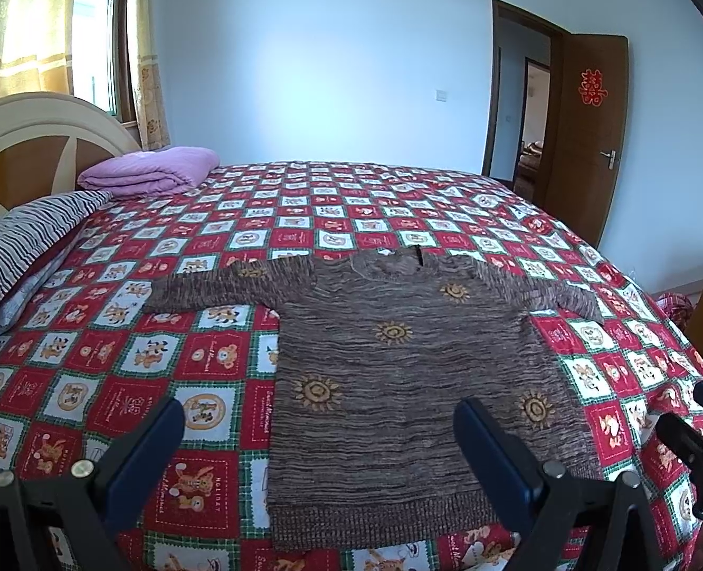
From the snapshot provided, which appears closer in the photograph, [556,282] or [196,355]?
[196,355]

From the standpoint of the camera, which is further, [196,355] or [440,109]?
[440,109]

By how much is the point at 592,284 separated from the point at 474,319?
1.437 ft

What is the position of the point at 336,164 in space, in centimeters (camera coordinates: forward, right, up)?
(148.8, -6.0, 58.8)

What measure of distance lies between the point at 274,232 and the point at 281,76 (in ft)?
5.65

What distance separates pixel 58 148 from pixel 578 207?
335.2 centimetres

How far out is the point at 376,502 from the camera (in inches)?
9.84

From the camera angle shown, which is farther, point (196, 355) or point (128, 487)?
point (196, 355)

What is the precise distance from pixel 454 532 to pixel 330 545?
12.1cm

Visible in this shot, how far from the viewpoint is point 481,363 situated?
0.40 m

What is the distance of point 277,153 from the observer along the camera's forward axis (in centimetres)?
207.6

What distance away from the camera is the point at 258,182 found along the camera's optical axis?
1.13 meters

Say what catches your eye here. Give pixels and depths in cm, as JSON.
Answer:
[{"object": "bed", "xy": [115, 349], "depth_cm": 36.0}, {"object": "sweater", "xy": [410, 370], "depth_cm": 39.0}]

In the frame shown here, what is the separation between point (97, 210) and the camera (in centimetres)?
89.5

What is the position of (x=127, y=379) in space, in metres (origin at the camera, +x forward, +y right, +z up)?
(0.323, -0.279, -0.116)

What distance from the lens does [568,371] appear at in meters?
0.39

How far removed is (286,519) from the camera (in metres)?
0.23

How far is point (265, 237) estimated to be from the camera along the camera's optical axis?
2.245 feet
